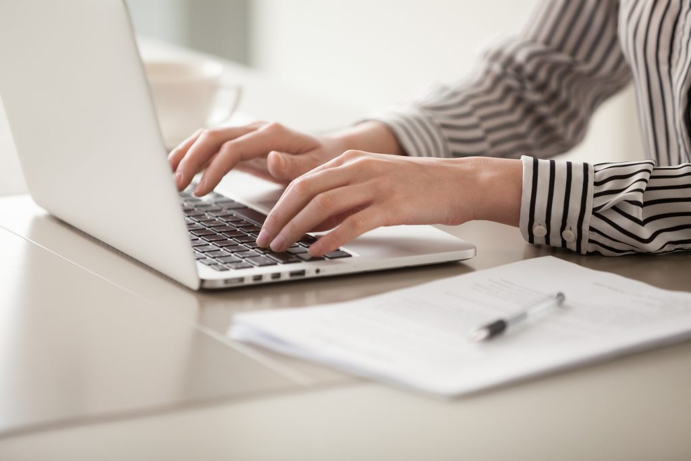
I'm wondering whether the white cup is less wide than 4cm.
1: Yes
2: No
Answer: 2: No
In three-dimensional space, how far apart are the shirt cuff at column 556, row 203 and the pen at column 515, row 318?
1: 24.1cm
2: 52.8cm
3: 115.4cm
4: 11.0cm
Answer: 1: 24.1cm
What width must the gripper clear to close on the shirt cuff at column 556, row 203?
1: 16.5cm
2: 7.6cm
3: 79.0cm
4: 36.2cm
Answer: 2: 7.6cm
